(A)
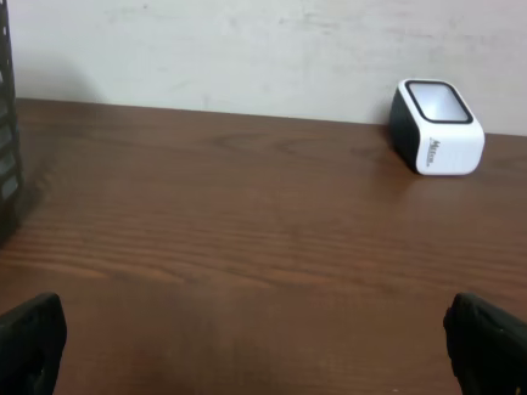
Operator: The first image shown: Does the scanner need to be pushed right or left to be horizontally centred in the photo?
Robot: left
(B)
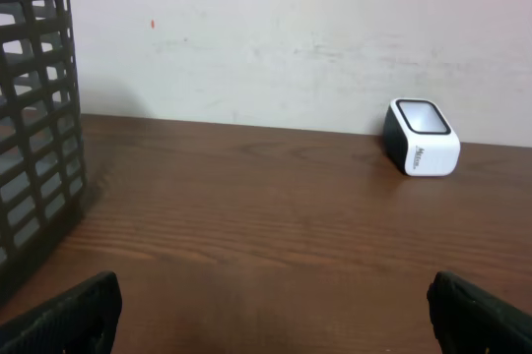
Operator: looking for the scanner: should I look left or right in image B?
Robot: right
